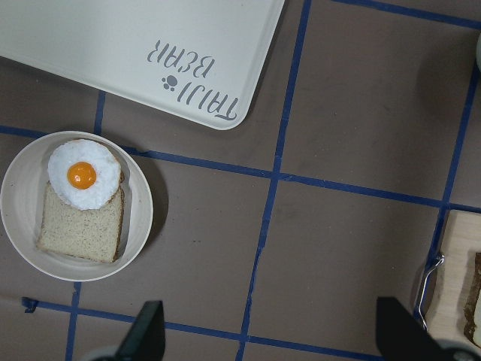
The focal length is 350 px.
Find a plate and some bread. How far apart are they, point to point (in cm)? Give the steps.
Plate: at (25, 180), depth ≈ 46.3 cm
Bread: at (87, 235), depth ≈ 46.5 cm
Difference across the image ≈ 10.9 cm
Depth difference = 46.5 − 46.3 = 0.2 cm
Total distance = √(difference across the image² + depth difference²) = √(10.9² + 0.2²) = 10.9 cm
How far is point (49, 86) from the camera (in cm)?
45.9
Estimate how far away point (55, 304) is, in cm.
49.7
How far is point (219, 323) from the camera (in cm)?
49.9
